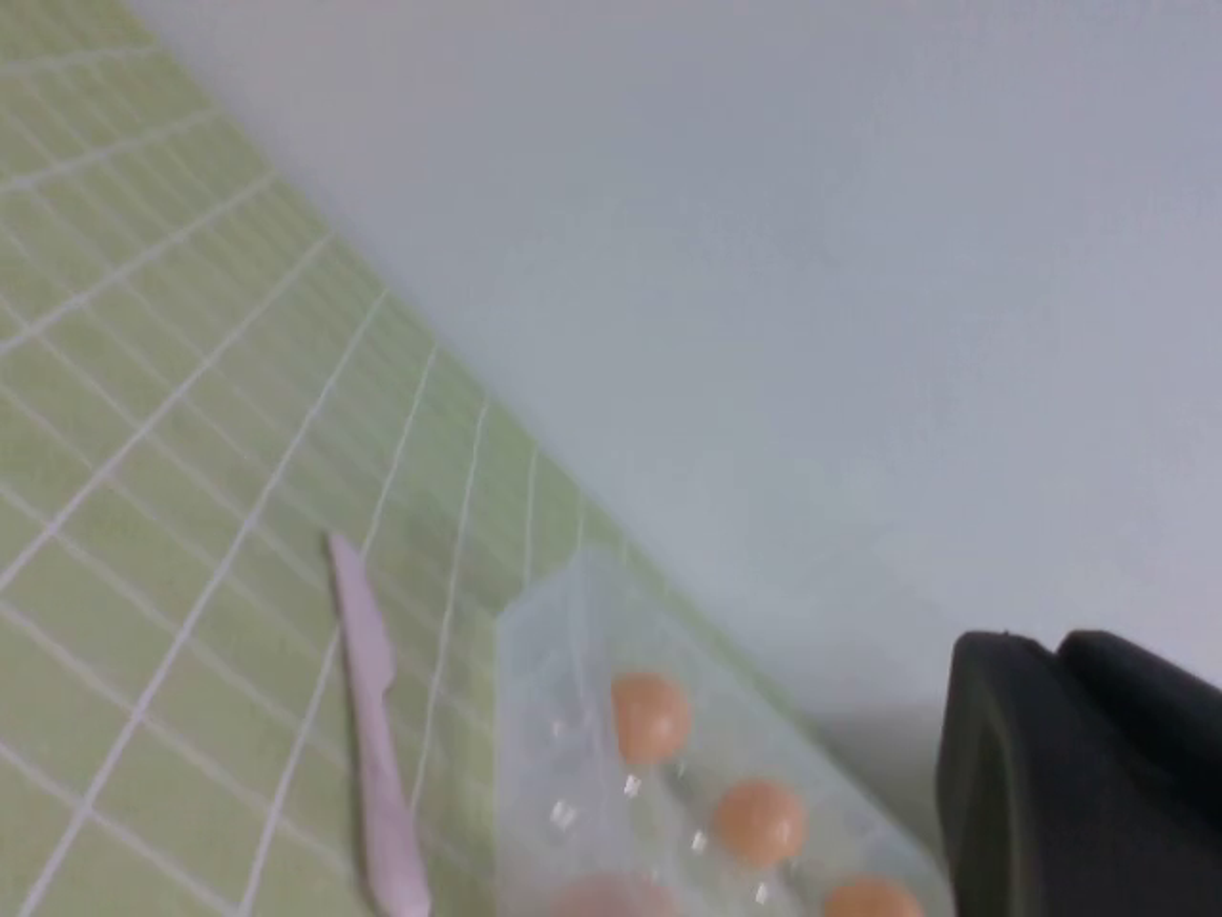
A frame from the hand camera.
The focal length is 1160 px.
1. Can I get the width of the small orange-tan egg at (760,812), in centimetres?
4.1 cm.
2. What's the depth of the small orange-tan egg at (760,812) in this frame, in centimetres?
55.5 cm.
